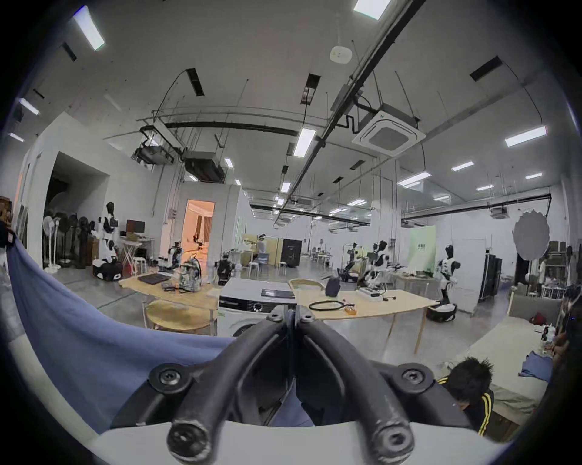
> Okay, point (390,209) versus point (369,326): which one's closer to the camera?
Point (369,326)
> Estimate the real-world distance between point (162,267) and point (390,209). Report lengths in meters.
Around 7.48 m
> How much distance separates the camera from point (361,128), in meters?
Around 2.52 m
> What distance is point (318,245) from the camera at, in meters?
Around 8.37 m
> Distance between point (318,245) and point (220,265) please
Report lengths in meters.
Around 6.40 m
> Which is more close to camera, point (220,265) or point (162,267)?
Point (220,265)
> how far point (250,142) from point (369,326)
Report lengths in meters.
Around 7.41 m
